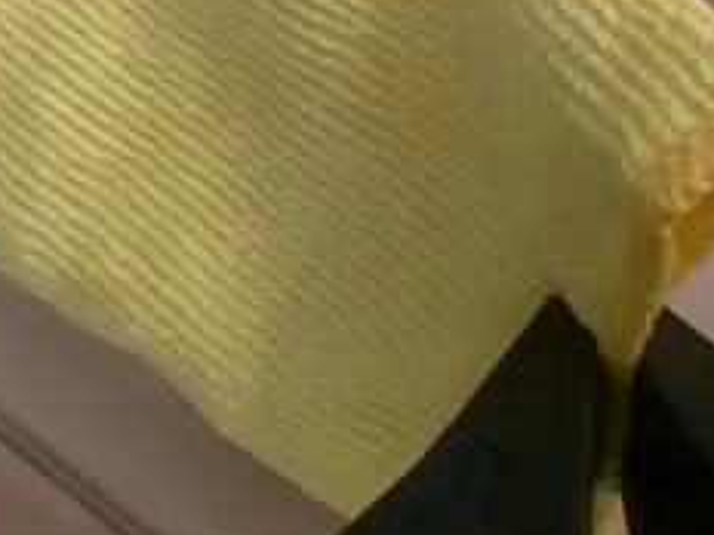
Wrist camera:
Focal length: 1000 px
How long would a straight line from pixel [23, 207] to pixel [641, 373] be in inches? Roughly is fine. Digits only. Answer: 4
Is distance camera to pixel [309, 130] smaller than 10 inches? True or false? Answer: True.
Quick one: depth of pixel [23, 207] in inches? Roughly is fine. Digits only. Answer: 6
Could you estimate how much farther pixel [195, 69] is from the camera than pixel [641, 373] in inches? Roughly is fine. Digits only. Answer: 2
